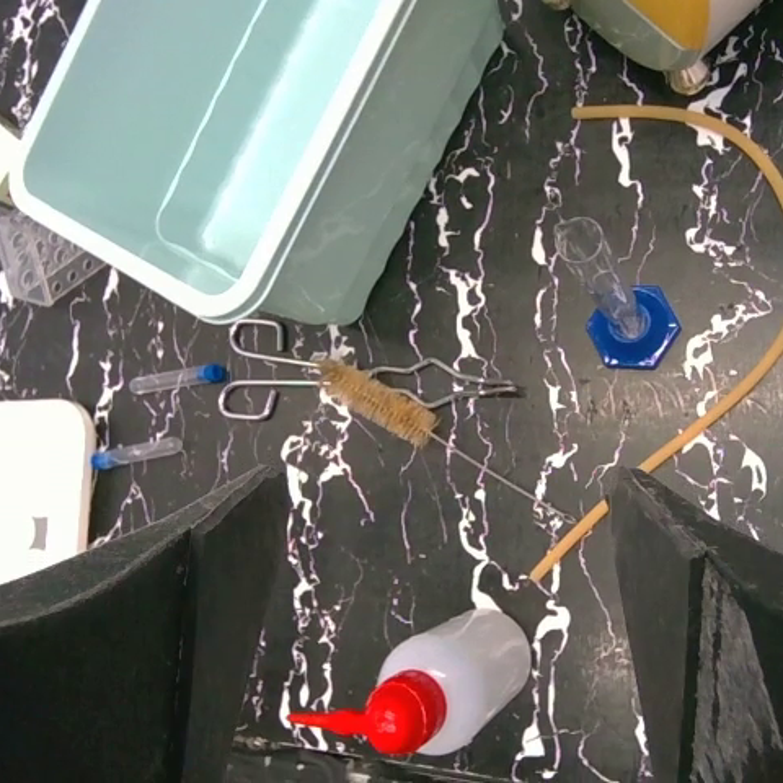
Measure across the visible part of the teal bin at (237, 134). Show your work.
Physical size ~ 26.0 cm
Opposite edges: (18, 162), (436, 162)
Size in the image = 436 - 18 = 418 px
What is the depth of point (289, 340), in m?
0.526
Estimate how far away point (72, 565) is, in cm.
9.2
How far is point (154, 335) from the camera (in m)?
0.570
